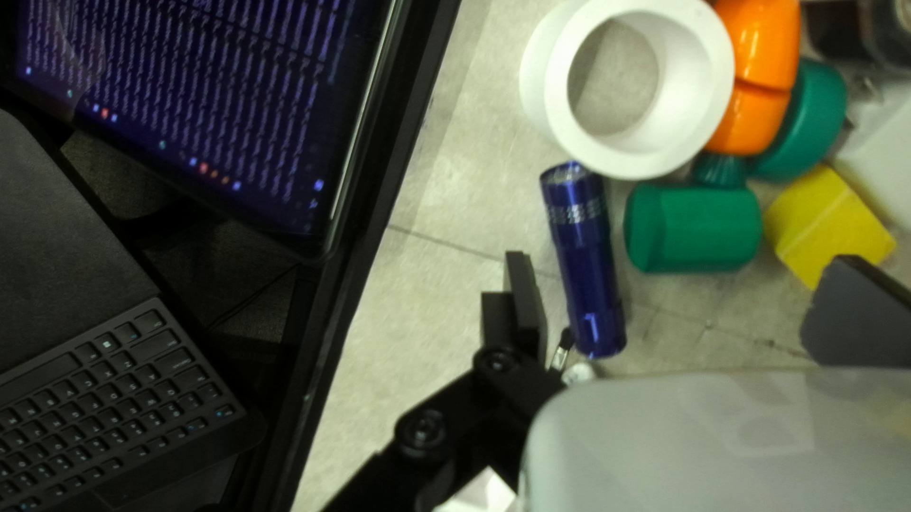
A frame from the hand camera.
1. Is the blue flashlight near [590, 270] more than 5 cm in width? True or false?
false
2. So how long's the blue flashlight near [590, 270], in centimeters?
9.0 cm
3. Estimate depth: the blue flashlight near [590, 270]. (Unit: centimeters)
21.5 cm
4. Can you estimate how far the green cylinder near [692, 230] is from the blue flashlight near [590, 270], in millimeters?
43 mm
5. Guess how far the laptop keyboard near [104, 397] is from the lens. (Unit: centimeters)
42.6 cm
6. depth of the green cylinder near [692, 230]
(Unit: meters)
0.196 m
